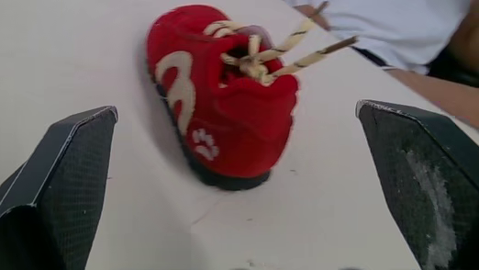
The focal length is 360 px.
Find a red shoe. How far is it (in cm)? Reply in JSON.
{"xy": [230, 106], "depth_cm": 17.7}
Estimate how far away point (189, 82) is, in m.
0.202
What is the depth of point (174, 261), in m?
0.170
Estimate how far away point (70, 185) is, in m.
0.070
